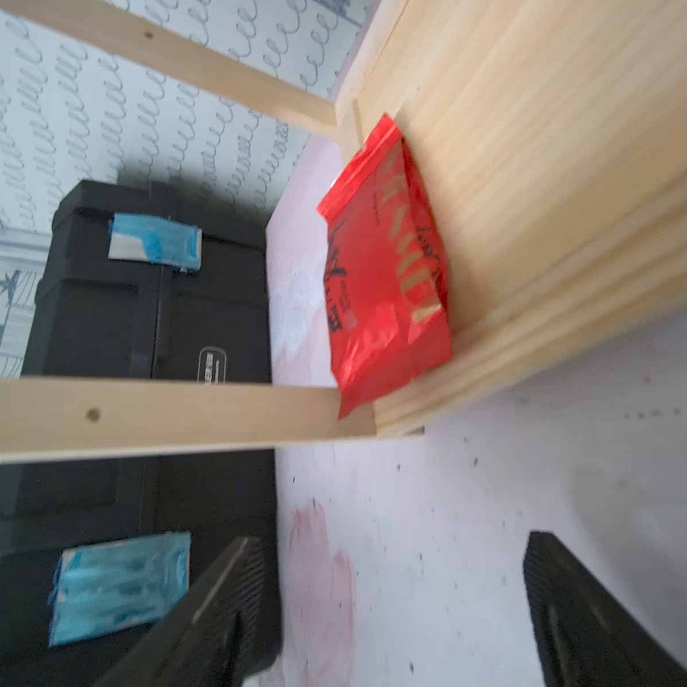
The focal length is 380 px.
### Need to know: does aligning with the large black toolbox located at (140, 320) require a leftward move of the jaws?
Yes.

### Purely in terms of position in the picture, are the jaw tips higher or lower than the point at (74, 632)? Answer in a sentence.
In the picture, the jaw tips appear higher than the point at (74, 632).

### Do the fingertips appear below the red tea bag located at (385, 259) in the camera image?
Yes.

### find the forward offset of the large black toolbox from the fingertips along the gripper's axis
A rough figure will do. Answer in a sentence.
The remaining forward travel before the fingers are even with the large black toolbox is 9 inches.

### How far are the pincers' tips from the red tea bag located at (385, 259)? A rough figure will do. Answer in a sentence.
The gap from the gripper tips to the red tea bag is around 3 inches.

